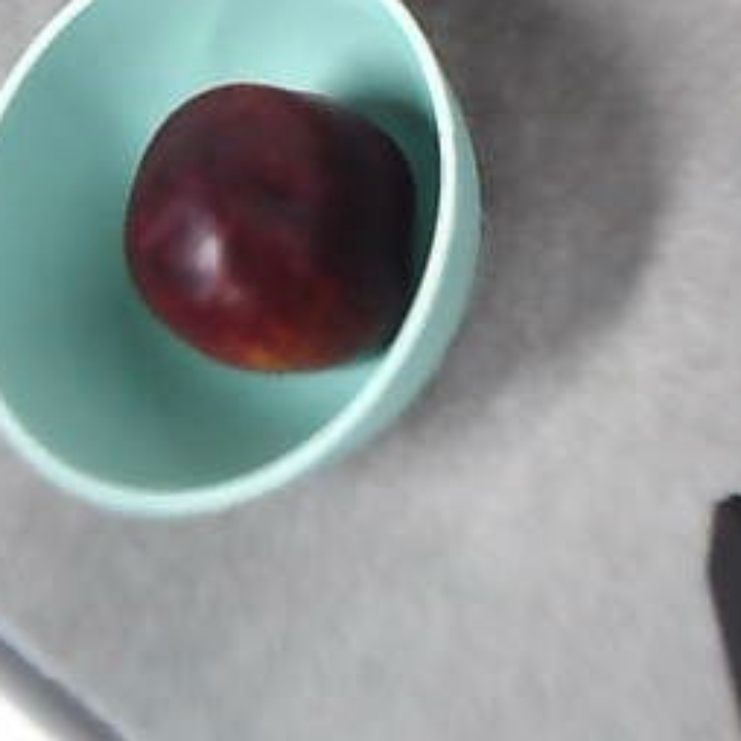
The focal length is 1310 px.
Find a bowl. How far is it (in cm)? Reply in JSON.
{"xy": [30, 336], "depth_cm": 28.8}
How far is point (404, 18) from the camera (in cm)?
24.6
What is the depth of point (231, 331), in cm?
25.7
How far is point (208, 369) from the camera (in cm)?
30.7
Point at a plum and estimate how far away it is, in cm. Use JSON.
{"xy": [266, 226], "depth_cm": 25.2}
